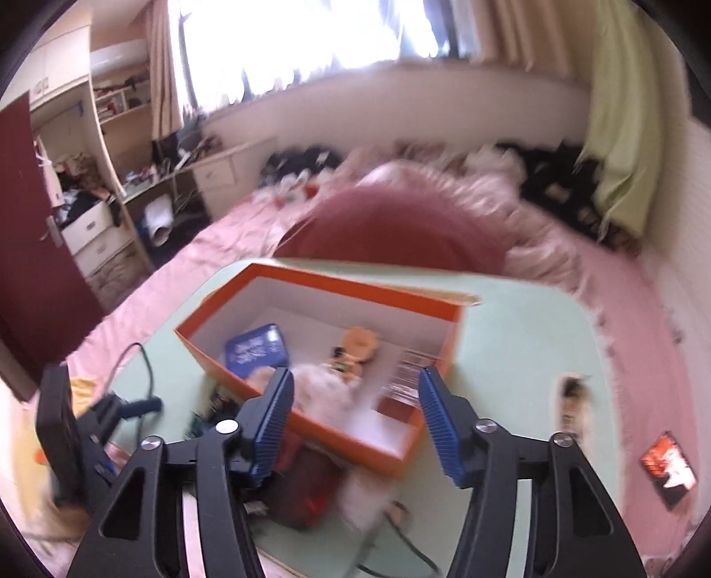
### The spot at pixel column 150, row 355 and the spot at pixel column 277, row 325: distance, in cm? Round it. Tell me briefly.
Looks like 20 cm.

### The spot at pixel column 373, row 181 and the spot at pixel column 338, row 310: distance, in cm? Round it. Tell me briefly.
Looks like 49 cm.

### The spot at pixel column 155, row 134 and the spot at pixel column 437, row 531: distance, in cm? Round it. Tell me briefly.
Looks like 238 cm.

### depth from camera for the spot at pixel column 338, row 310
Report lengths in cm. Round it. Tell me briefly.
Roughly 28 cm.

